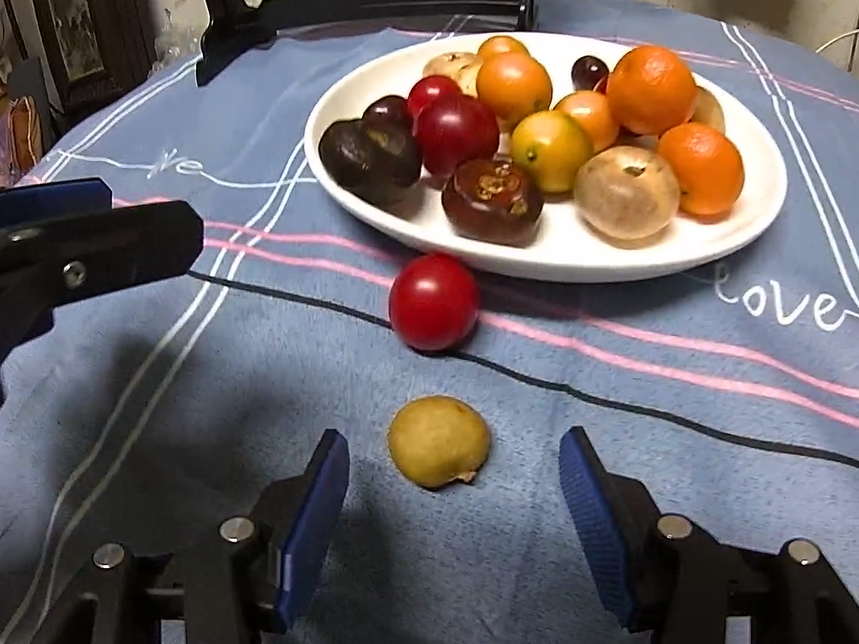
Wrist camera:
Considering only the image's vertical axis, to reach the red tomato @ 432,303, which way does the small yellow-brown fruit @ 438,442 need to move?
up
Is the red tomato @ 432,303 narrower than 1 centimetre or not? Answer yes or no.
No
Is the small yellow-brown fruit @ 438,442 thinner than 7 centimetres in width? Answer yes or no.
Yes
